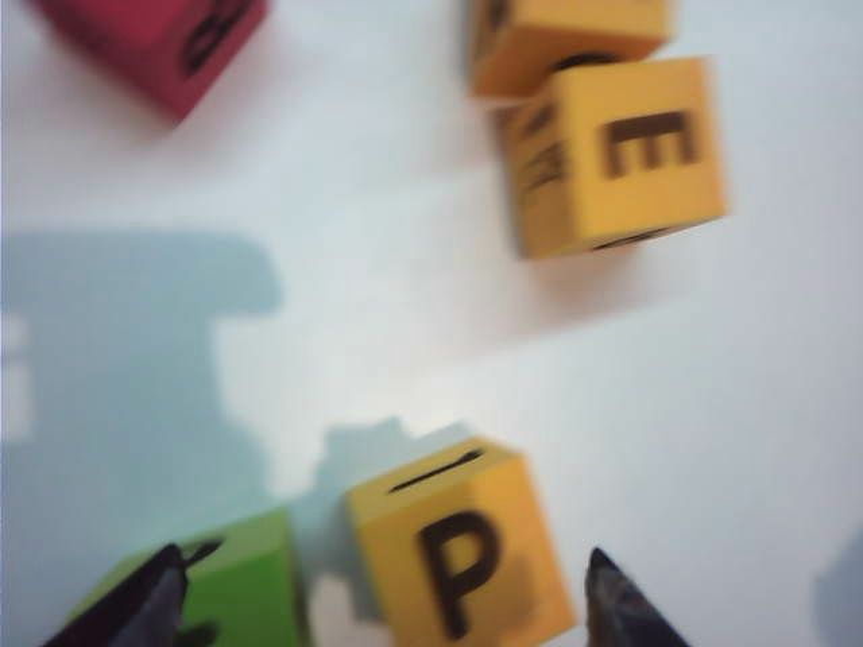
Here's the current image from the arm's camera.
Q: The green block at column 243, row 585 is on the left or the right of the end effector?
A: left
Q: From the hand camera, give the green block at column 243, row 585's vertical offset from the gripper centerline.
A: down: 5 centimeters
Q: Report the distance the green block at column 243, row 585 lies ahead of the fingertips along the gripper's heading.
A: around 4 centimeters
